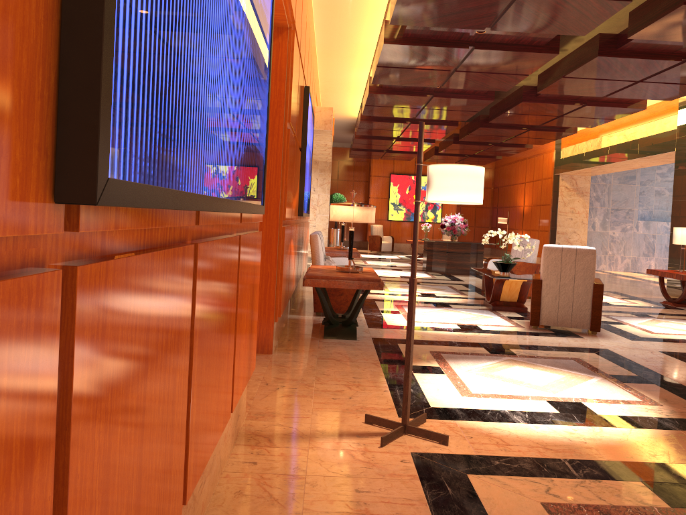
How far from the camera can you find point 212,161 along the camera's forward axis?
1.56 m

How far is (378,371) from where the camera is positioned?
4.44m

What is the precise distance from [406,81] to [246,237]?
23.1 ft

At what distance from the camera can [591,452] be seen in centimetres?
304

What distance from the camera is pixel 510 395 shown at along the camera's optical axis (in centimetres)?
399

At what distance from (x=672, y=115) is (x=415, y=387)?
401 inches

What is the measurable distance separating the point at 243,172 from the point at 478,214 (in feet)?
74.9

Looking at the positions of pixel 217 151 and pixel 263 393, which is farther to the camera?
pixel 263 393

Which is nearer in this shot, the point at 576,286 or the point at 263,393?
the point at 263,393

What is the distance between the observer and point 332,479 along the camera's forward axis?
2567 mm

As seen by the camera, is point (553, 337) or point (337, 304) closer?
point (553, 337)

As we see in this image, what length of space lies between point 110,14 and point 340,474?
2.30 meters

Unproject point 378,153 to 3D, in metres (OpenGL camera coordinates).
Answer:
(1.15, 2.58, -19.06)

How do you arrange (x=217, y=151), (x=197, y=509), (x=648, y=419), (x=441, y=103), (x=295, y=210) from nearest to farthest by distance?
1. (x=217, y=151)
2. (x=197, y=509)
3. (x=648, y=419)
4. (x=295, y=210)
5. (x=441, y=103)

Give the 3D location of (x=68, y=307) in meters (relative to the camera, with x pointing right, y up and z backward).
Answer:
(-0.41, -0.11, -0.88)

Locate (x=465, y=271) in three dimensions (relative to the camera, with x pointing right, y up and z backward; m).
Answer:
(2.76, -0.84, -13.32)

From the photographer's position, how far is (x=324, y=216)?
17.1 metres

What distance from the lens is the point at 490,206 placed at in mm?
24136

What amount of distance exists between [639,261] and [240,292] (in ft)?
57.5

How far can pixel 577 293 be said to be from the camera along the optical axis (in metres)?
6.48

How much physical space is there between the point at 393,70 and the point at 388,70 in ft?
0.27

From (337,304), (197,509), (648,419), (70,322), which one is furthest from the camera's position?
(337,304)

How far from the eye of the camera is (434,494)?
8.13 feet
